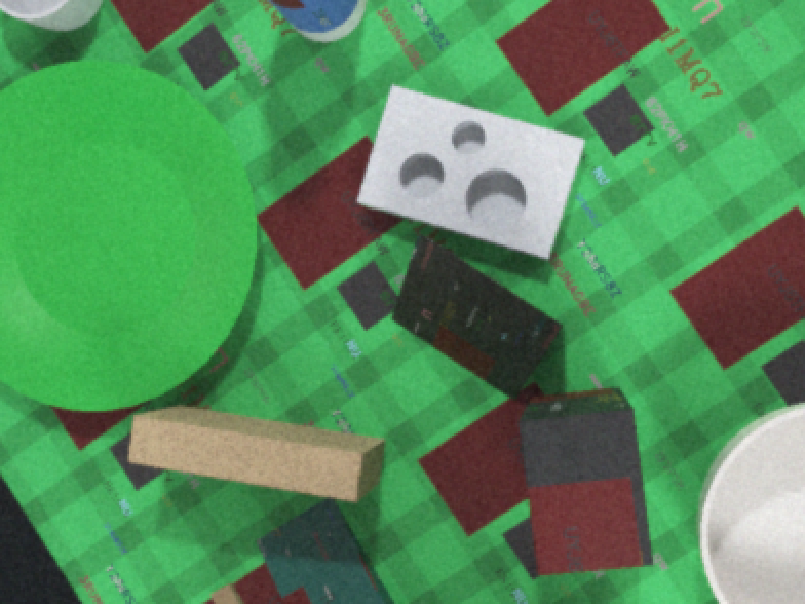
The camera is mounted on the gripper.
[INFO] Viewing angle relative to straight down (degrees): 11
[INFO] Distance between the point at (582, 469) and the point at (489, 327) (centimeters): 11.1
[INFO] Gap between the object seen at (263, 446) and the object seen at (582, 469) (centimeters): 8.1
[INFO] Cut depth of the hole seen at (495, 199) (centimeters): 1.5
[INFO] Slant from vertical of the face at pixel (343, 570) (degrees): 76
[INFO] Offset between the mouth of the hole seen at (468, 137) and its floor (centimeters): 1.2
